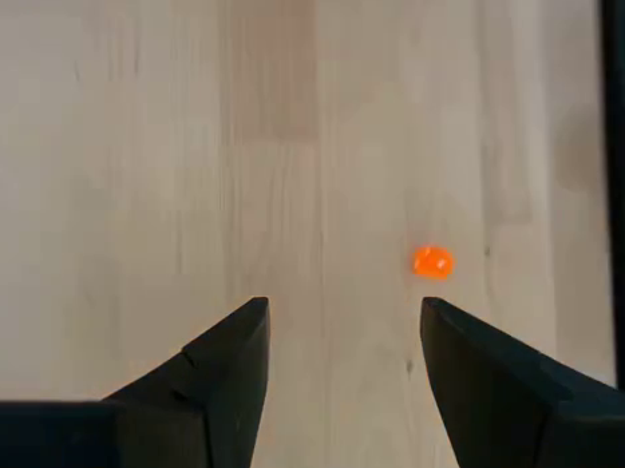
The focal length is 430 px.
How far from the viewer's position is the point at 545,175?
28.2cm

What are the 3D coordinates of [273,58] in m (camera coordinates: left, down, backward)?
(0.020, -0.091, -0.224)

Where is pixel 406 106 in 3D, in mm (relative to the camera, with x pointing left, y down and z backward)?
(-53, -73, -249)

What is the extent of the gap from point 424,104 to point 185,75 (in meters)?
0.134

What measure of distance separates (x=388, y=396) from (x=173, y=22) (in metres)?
0.221

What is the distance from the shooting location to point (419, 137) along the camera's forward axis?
25.1 centimetres

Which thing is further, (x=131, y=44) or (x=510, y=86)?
(x=510, y=86)

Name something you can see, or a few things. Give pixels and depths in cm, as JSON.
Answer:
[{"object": "tiny translucent orange die", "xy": [434, 264], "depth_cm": 24.8}]

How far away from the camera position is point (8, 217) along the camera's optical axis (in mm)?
178

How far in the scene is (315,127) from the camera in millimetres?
229

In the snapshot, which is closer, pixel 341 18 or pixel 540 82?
pixel 341 18

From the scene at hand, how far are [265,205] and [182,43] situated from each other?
88mm

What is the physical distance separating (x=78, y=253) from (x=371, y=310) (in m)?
0.146

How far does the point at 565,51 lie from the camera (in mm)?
295

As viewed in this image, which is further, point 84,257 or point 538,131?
point 538,131

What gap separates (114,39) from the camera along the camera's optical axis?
0.648 ft

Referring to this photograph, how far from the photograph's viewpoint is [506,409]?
0.069 metres

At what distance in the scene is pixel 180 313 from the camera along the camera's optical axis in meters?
0.199
